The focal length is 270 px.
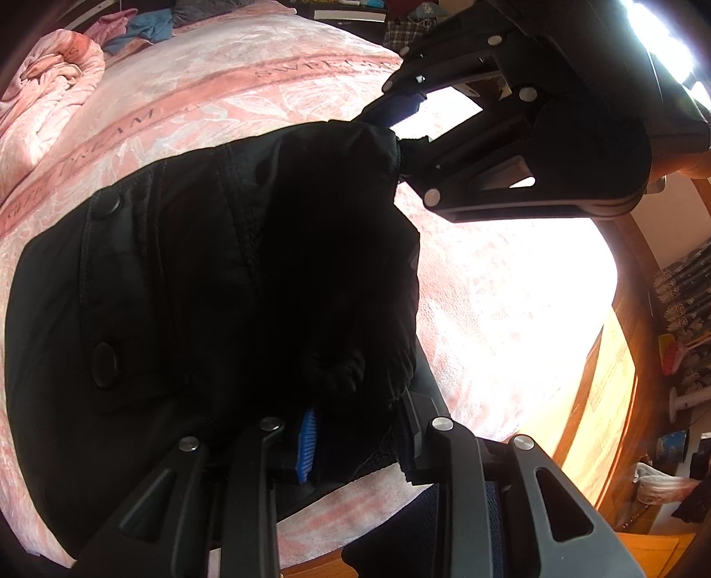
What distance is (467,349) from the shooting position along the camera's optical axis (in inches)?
7.21

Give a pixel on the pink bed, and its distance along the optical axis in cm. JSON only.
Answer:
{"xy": [489, 311], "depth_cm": 20.0}

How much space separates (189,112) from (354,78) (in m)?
0.261

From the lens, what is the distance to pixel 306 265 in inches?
4.48

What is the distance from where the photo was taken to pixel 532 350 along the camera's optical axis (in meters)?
0.193

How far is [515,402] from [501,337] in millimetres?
55

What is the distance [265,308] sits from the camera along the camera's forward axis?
0.112 metres

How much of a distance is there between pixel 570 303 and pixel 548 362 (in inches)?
3.07

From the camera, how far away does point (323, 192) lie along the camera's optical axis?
0.354ft

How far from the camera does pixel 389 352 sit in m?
0.096

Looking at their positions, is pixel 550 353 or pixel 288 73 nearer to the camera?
pixel 550 353

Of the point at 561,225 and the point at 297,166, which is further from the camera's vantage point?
the point at 561,225

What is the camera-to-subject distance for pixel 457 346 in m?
0.183

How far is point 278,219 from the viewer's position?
4.39 inches

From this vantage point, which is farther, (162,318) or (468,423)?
(468,423)

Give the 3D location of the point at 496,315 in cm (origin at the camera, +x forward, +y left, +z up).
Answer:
(19.9, -11.4, -1.1)

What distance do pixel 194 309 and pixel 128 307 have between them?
0.036 meters

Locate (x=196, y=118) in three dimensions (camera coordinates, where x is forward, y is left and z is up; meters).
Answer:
(0.251, 0.208, 0.239)
